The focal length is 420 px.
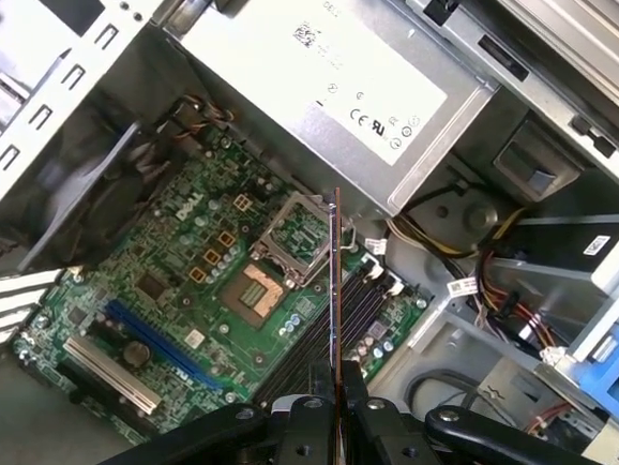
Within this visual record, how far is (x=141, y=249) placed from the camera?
13.18 inches

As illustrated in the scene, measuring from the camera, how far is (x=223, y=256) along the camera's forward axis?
330mm

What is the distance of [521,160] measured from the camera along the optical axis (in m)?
0.204

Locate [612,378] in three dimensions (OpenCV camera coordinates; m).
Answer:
(0.139, 0.067, 0.191)

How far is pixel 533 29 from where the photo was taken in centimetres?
18.1

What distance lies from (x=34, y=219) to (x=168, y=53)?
10.5 cm

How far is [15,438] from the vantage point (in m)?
0.274

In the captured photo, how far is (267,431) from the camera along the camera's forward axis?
10.8 centimetres

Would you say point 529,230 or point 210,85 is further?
point 529,230

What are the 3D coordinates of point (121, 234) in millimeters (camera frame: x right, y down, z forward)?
(-125, 1, 280)

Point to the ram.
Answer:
[334, 291]

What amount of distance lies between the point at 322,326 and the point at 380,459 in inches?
9.79

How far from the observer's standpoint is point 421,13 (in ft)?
0.631

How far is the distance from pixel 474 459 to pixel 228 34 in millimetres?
191

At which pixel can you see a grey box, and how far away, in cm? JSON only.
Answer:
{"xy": [336, 68], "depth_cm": 19.8}

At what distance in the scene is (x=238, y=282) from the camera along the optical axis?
33.7 cm

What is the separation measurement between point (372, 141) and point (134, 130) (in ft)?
0.361

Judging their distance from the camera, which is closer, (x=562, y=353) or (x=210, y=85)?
(x=562, y=353)

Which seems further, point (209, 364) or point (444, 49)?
point (209, 364)

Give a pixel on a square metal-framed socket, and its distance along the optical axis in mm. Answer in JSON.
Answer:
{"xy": [257, 291], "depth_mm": 338}
